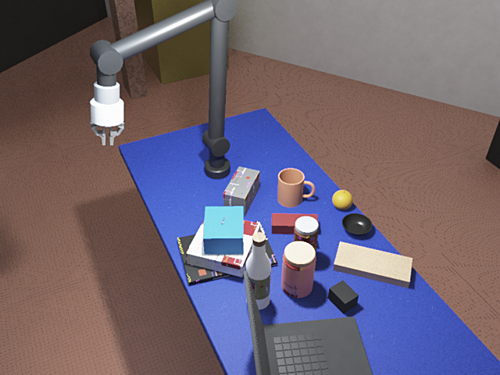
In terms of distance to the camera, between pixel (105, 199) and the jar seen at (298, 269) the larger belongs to pixel (105, 199).
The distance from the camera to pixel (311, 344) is 4 feet.
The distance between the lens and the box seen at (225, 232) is 4 feet.
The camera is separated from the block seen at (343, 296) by 4 feet.
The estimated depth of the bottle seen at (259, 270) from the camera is 4 feet.
